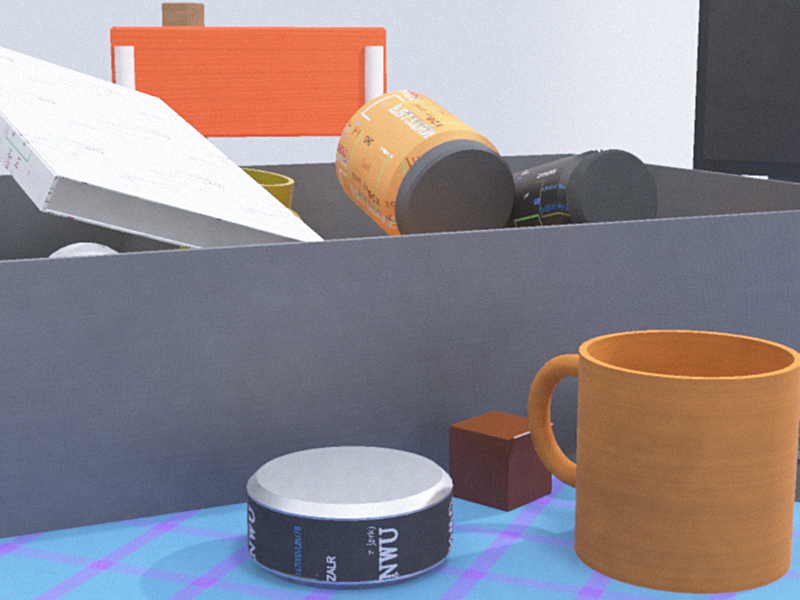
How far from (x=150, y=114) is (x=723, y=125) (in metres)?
0.473

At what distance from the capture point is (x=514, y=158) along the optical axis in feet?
3.640

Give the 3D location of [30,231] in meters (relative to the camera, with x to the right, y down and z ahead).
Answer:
(-0.261, -0.048, 0.954)

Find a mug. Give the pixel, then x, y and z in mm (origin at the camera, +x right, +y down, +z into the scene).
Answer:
(679, 457), at (107, 60, 515)

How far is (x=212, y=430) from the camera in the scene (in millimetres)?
614

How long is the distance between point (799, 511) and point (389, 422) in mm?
195

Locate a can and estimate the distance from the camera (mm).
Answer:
[349, 517], 517 mm

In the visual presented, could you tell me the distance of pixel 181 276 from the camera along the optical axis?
0.595 metres

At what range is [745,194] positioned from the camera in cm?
93.0

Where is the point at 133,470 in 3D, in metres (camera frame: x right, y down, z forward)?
(-0.119, 0.076, 0.601)

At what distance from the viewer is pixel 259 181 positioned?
3.110 feet

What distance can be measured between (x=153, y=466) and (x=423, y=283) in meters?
0.153

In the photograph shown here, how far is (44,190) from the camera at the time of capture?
0.647 metres

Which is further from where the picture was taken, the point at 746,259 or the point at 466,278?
the point at 746,259

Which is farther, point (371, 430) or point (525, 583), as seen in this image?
point (371, 430)

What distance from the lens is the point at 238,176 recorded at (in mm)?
814

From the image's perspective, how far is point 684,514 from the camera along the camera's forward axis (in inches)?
20.40

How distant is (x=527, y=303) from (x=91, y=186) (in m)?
0.222
